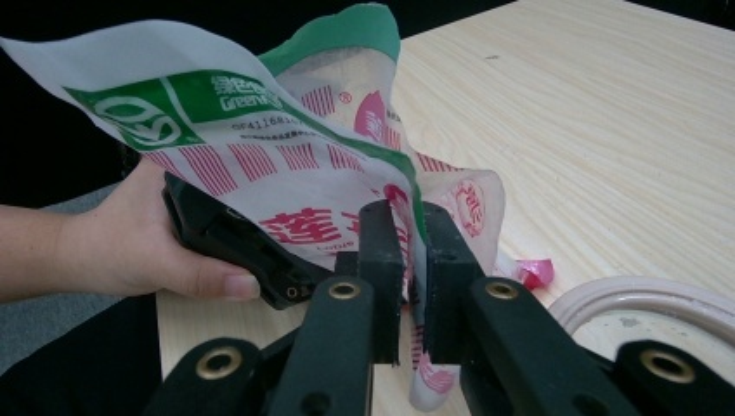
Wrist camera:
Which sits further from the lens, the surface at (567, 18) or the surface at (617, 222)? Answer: In terms of distance to the camera, between the surface at (617, 222) and the surface at (567, 18) the larger belongs to the surface at (567, 18).
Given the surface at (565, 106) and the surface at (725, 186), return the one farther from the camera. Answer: From the camera's viewpoint, the farther of the surface at (565, 106) and the surface at (725, 186) is the surface at (565, 106).
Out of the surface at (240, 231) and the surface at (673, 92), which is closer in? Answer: Of the surface at (240, 231) and the surface at (673, 92), the shallower in depth is the surface at (240, 231).
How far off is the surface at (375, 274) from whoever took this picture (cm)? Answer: The surface at (375, 274) appears at a camera distance of 7.6 centimeters.
